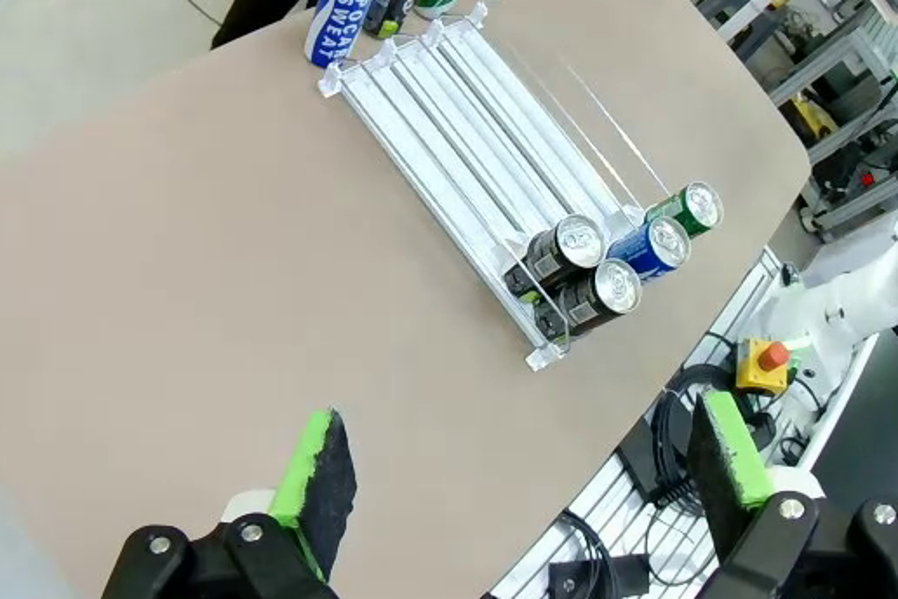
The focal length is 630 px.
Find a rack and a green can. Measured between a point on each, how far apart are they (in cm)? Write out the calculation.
Rack: at (498, 171), depth ≈ 69.8 cm
Green can: at (695, 206), depth ≈ 61.4 cm
Gap in the image plane ≈ 20.2 cm
Depth gap = 69.8 - 61.4 = 8.4 cm
Distance = √(gap in the image plane² + depth gap²) = √(20.2² + 8.4²) = 21.9 cm
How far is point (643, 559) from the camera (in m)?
0.751
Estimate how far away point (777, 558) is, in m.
0.082
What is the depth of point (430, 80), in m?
0.704
